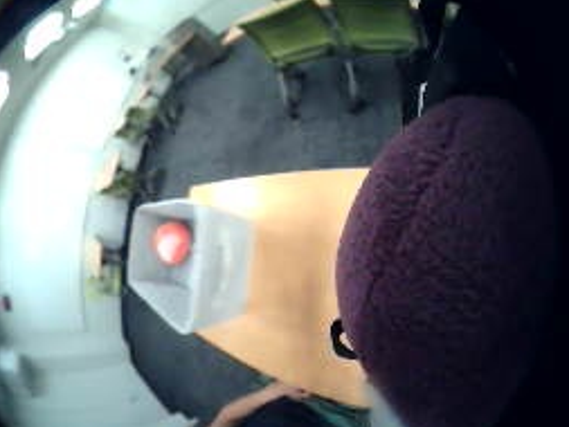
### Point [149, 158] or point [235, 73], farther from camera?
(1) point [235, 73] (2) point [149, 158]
2

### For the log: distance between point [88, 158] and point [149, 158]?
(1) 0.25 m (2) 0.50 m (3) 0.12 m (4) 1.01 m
4

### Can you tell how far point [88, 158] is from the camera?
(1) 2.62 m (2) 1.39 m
2

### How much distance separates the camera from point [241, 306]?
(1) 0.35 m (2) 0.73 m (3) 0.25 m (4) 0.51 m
1

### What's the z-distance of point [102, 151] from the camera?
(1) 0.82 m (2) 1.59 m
2

